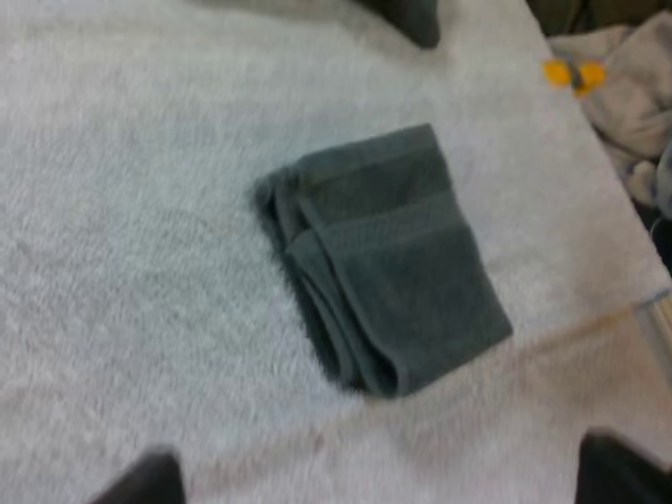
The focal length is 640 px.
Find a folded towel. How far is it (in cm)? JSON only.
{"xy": [383, 257], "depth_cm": 38.2}
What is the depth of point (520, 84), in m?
0.599
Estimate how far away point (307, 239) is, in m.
0.357
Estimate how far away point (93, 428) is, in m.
0.264
